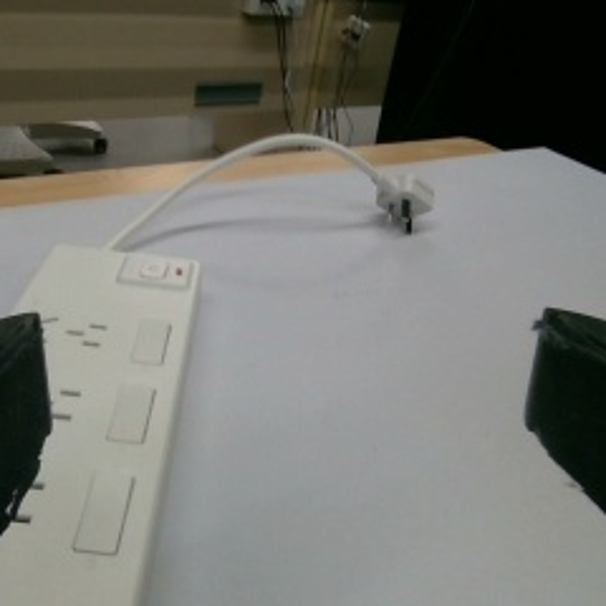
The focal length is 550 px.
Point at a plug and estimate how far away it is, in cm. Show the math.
Location: (402, 193)
Endpoints: (386, 214), (420, 180)
Apparent size = sqrt((420 - 386)^2 + (214 - 180)^2) = 48 px
Actual size ≈ 3.5 cm
Depth = focal length * actual size / apparent size = 550 * 3.5 / 48 = 40.1 cm
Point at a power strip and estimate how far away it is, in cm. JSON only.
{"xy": [114, 299], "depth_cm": 27.6}
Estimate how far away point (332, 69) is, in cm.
162.0
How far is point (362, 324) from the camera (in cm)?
32.3
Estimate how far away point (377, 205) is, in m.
0.460
